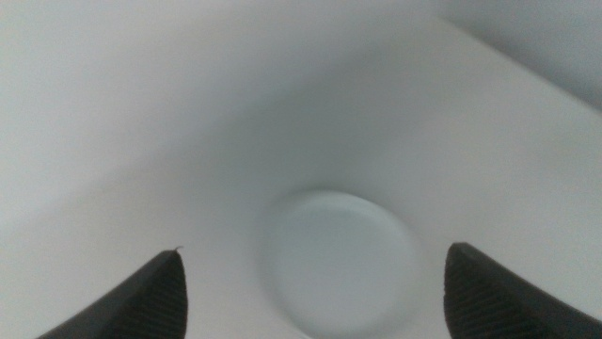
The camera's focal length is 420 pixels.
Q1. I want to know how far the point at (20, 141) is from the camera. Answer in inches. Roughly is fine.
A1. 19 in

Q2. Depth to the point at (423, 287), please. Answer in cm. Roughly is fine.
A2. 50 cm

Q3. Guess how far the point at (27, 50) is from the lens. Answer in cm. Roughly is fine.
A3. 44 cm

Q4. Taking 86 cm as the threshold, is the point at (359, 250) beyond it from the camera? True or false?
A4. false

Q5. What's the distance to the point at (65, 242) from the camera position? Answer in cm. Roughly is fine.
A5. 57 cm

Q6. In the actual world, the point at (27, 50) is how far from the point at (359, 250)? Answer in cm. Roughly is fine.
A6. 43 cm

